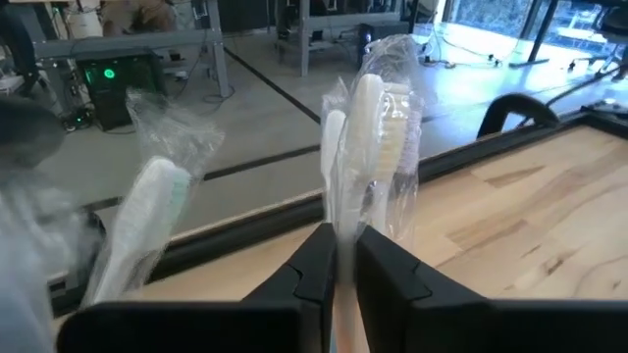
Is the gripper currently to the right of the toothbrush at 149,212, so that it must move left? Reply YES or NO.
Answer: YES
